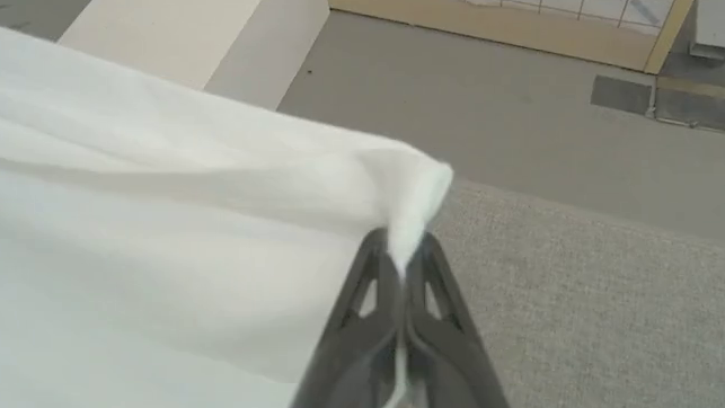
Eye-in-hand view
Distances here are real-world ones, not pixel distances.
distance from point (162, 7) to point (444, 46)?
0.381 meters
I'd like to know how much farther point (162, 7) is than point (58, 377) from where the camera is.
0.472 meters
Which one is deeper in the image, point (718, 133) or point (580, 230)?
Point (718, 133)
Find the distance between point (289, 0) and the camera.
0.731 meters
How far from the camera would you say point (444, 46) is?
0.793 meters
how far is it point (289, 0) to point (580, 230)
0.587 meters
